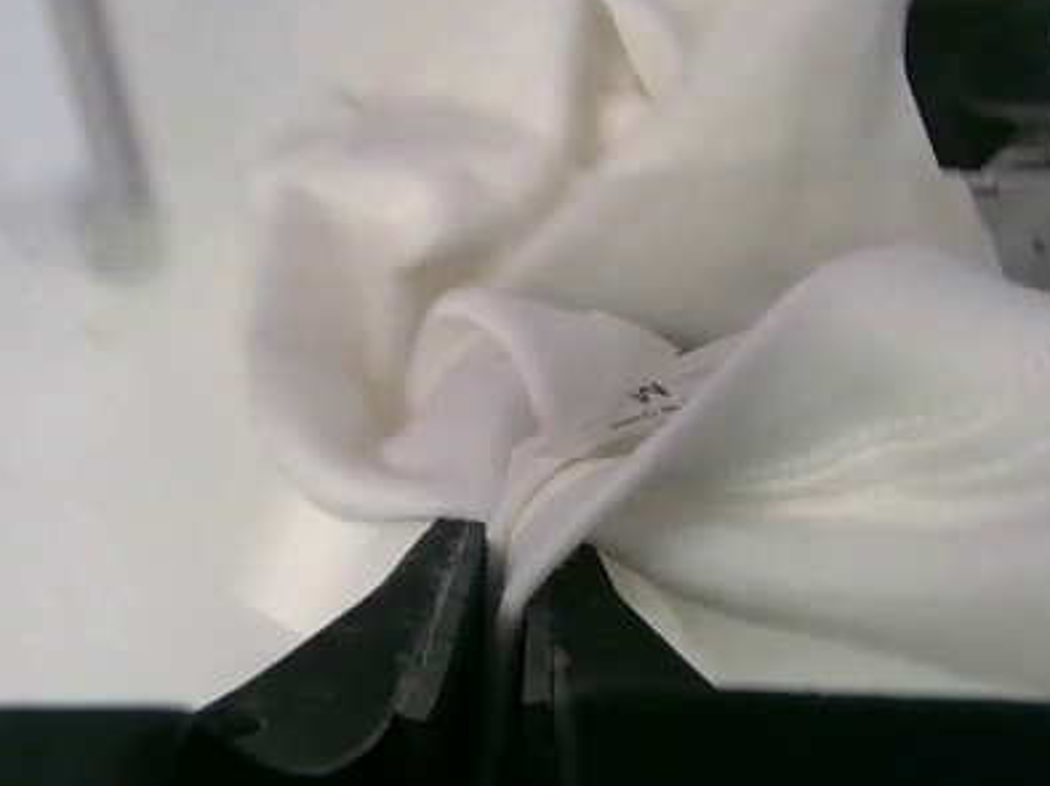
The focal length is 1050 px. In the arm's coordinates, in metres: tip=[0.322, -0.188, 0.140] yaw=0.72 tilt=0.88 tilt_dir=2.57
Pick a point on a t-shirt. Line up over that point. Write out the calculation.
T-shirt: at (902, 472)
Where the gripper would land: (671, 459)
Gap right in the picture: about 0.052 m
Gap up in the picture: about 0.011 m
Picture right, in the arm's axes = (cos(yaw), sin(yaw)) = (cos(0.72), sin(0.72)) = (0.752, 0.659)
Picture up, in the arm's axes = (-sin(yaw), cos(yaw)) = (-0.659, 0.752)
Move = gap right * picture right + gap up * picture up = 0.052 * (0.752, 0.659) + 0.011 * (-0.659, 0.752) = (0.032, 0.043) m
Target = tip + move = (0.322, -0.188) + (0.032, 0.043) = (0.354, -0.145) m
Length of the move = sqrt(0.032^2 + 0.043^2) = 0.054 m
Lined up to begin with (within 0.02 m)? 0.054 >= 0.02, so no
